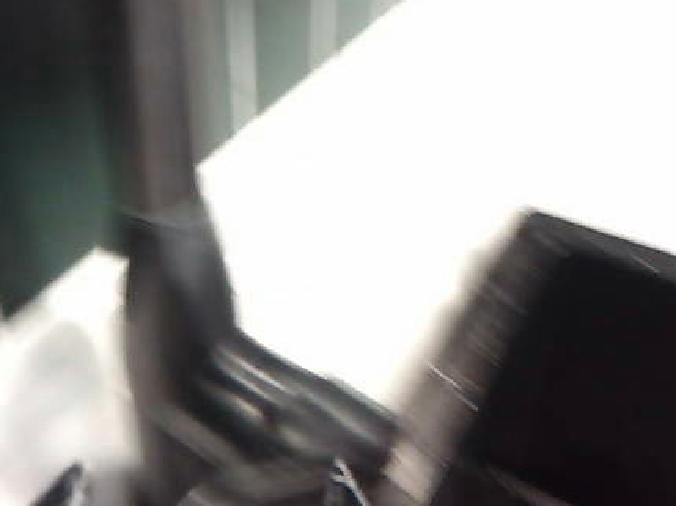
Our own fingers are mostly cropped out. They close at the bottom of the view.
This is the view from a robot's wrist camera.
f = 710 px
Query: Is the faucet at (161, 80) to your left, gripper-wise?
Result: yes
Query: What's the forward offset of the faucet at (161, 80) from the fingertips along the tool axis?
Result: 8.6 centimetres
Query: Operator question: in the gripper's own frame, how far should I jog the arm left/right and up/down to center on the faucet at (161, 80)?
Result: 1.7 centimetres left, 2.7 centimetres up
